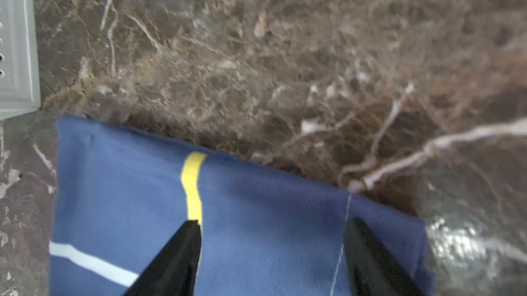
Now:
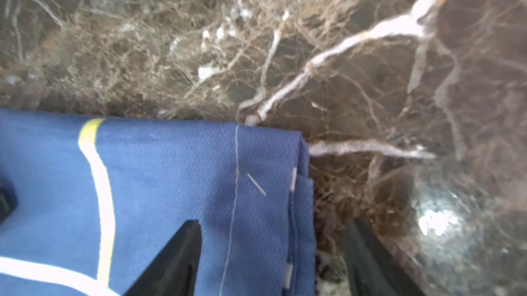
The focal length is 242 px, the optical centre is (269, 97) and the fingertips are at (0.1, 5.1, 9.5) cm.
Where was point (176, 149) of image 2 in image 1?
[281, 205]
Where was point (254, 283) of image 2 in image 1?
out of view
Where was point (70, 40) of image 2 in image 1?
[166, 64]
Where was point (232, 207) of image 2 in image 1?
[334, 272]
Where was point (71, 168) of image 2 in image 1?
[166, 194]
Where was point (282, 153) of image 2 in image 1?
[404, 241]
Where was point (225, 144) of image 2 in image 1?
[335, 212]
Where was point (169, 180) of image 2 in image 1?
[266, 231]
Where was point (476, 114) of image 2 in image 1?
out of view
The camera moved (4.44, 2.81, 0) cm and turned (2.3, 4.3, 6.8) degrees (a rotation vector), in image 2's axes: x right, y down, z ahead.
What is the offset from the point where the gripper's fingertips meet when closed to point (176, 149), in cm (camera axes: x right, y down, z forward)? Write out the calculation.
Match in image 1: (281, 205)
Lens distortion: small
Without the rotation = (281, 205) rotated by (-2.3, -4.3, -6.8) degrees = (276, 215)
Disparity in x = 276 − 176 = 100 px
Pixels from centre = 276 − 269 = 7 px
Depth = (focal length × move right − pixels from centre × move ahead) / disparity = (242 × 4.44 − 7 × 0) / 100 = (1074.48 − 0) / 100 = 1074.48 / 100 = 10.7 cm
Right of the camera = (x − centre x) × depth / focal length = (176 − 269) × 10.7 / 242 = -4.1 cm
Down from the camera = (y − centre y) × depth / focal length = (149 − 97) × 10.7 / 242 = 2.3 cm
Offset = (right, down, depth) − fingertips = (-4.1, 2.3, 10.7) − (0.1, 5.1, 9.5) = (-4.2, -2.8, 1.2) cm
Is that point where the fingertips would close? no
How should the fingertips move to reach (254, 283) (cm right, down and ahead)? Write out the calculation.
Match in image 1: out of view, so can't triangulate
Estimated depth ≈ 10.4 cm
Right of the camera ≈ -0.6 cm
Down from the camera ≈ 7.5 cm
Offset = (right, down, depth) − fingertips = (-0.6, 7.5, 10.4) − (0.1, 5.1, 9.5) = (-0.7, 2.4, 0.9) cm
Is that point where the fingertips would close? no
